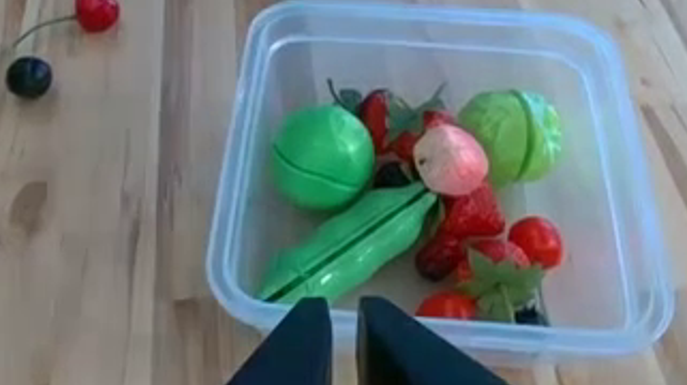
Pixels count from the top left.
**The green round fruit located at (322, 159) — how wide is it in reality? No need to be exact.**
About 53 millimeters.

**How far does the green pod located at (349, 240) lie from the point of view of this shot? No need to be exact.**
About 338 millimeters.

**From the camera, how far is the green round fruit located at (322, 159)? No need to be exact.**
Around 360 millimeters.

